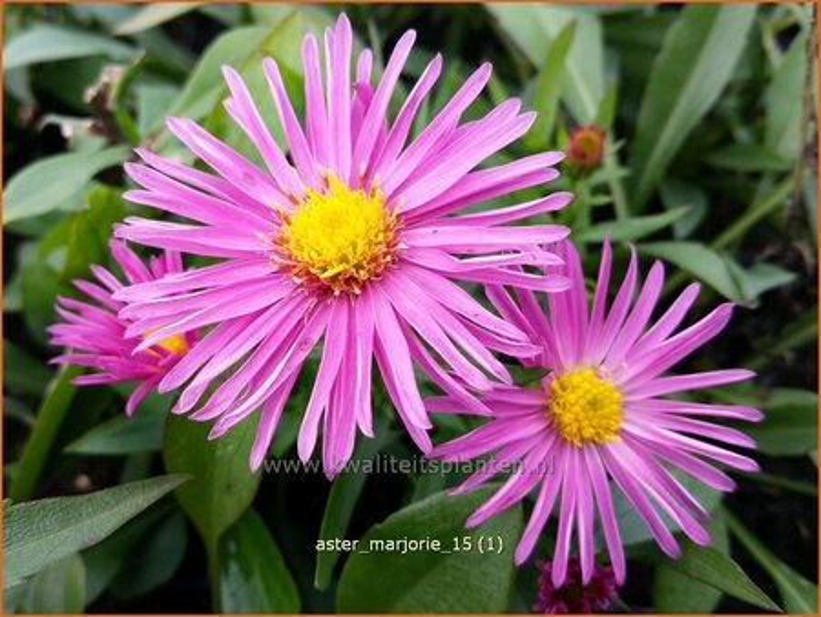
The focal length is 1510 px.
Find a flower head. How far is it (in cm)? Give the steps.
Position in the image: (340, 249)
Opposite edges: (143, 344), (559, 154)
Apparent span = √((559 − 143)² + (344 − 154)²) = 457 px
Actual span ≈ 5.1 cm
Distance from the camera = focal length × actual span ÷ apparent span = 1510 × 5.1 ÷ 457 = 16.9 cm
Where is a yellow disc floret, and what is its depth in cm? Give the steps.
Position in the image: (338, 238)
Opposite edges: (280, 250), (396, 225)
Apparent span = √((396 − 280)² + (250 − 225)²) = 119 px
Actual span ≈ 1.3 cm
Distance from the camera = focal length × actual span ÷ apparent span = 1510 × 1.3 ÷ 119 = 16.5 cm
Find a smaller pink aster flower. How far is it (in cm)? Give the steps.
Position in the image: (602, 417)
Opposite edges: (555, 585), (657, 263)
Apparent span = √((657 − 555)² + (585 − 263)²) = 338 px
Actual span ≈ 4.0 cm
Distance from the camera = focal length × actual span ÷ apparent span = 1510 × 4.0 ÷ 338 = 17.9 cm
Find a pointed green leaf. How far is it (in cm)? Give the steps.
Position in the image: (343, 504)
Opposite edges: (314, 585), (384, 426)
Apparent span = √((384 − 314)² + (585 − 426)²) = 174 px
Actual span ≈ 2.0 cm
Distance from the camera = focal length × actual span ÷ apparent span = 1510 × 2.0 ÷ 174 = 17.4 cm
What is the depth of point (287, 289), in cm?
16.9
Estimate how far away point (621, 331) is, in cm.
18.2
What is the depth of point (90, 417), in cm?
21.7
